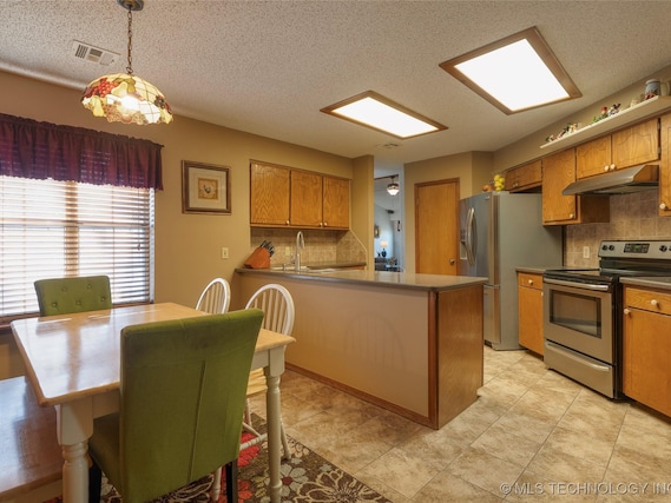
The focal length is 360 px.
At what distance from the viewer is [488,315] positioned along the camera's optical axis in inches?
150

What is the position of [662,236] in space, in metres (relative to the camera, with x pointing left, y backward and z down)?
(-2.52, -2.72, -0.12)

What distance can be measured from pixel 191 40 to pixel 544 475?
9.86ft

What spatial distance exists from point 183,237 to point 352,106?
1.94 m

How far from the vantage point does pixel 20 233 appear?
8.47ft

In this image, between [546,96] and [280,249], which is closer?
[546,96]

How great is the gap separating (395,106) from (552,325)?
2.34m

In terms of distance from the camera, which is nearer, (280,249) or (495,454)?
(495,454)

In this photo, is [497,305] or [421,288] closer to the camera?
[421,288]

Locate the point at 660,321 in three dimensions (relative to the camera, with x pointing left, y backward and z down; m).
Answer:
(-1.99, -2.16, 0.43)

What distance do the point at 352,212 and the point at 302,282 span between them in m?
2.14

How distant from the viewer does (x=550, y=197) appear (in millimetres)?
3498

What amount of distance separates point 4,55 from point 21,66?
0.44 ft

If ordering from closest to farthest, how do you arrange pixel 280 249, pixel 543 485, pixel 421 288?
pixel 543 485 → pixel 421 288 → pixel 280 249

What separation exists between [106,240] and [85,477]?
2397 millimetres

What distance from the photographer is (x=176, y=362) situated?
3.45 feet

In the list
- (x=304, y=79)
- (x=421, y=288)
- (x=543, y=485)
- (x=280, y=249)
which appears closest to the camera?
(x=543, y=485)

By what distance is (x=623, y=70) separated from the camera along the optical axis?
2450mm

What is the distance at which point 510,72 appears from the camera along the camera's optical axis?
246 cm

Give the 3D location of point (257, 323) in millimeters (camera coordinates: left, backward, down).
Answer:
(264, -1209, 245)

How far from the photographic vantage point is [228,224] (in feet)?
11.9

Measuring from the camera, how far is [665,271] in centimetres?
255

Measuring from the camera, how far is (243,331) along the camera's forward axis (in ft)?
3.85
